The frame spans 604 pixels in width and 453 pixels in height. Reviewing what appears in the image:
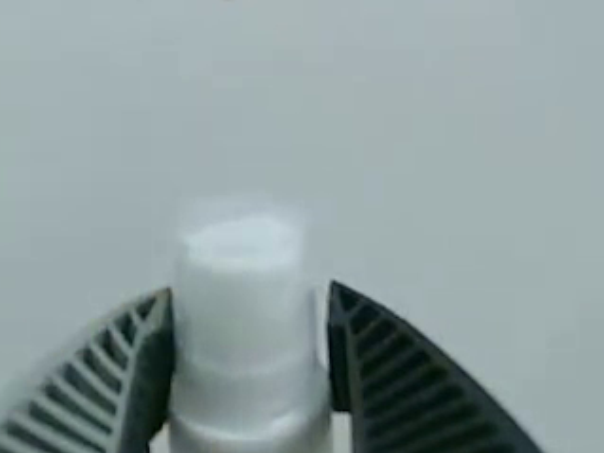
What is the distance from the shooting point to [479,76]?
617mm

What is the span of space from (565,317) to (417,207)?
185 mm

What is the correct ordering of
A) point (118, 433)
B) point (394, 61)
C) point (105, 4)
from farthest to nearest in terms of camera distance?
point (394, 61) → point (105, 4) → point (118, 433)

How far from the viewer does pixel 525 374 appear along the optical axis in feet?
2.430

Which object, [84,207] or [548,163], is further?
[548,163]

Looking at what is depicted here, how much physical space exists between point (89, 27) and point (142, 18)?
0.106ft

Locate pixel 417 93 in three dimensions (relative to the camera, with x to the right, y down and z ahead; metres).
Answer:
(0.084, -0.096, 0.611)

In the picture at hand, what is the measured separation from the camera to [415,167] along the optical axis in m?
0.633

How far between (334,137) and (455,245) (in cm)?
14.1

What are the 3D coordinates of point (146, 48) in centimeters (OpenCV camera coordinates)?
(-9.5, -10.8, 51.3)

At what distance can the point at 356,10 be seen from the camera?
568mm

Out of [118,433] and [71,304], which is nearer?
[118,433]

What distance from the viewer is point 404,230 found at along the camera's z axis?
0.652 m

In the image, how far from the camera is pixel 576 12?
0.623m

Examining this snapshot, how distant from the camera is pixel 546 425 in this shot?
2.477 ft

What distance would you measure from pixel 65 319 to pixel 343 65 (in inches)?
9.91

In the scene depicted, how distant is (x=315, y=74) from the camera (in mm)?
575

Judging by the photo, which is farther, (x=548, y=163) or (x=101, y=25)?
(x=548, y=163)

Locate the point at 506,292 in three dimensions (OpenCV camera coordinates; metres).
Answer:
(0.166, 0.054, 0.699)

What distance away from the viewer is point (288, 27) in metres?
0.552

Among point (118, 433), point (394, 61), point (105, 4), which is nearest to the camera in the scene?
point (118, 433)

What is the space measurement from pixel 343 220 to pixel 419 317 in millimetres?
110
